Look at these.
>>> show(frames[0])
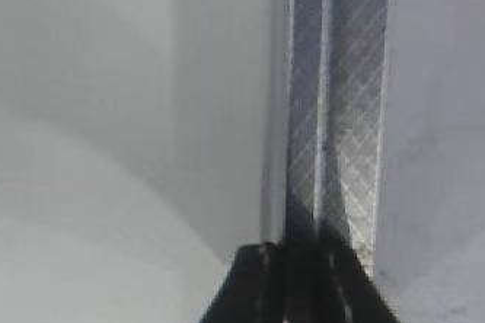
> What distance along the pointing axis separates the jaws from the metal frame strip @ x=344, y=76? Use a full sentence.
The approach depth from the fingertips to the metal frame strip @ x=344, y=76 is about 0.5 cm.
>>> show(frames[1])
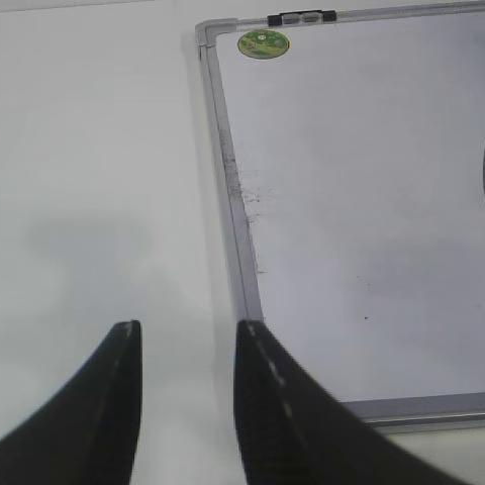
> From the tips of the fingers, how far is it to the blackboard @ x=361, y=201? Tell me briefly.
Straight-line range from the fingertips to the blackboard @ x=361, y=201: 30.9 cm.
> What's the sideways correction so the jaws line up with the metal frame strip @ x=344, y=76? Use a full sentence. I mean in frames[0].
The side offset from the fingertips to the metal frame strip @ x=344, y=76 works out to 0.7 cm right.
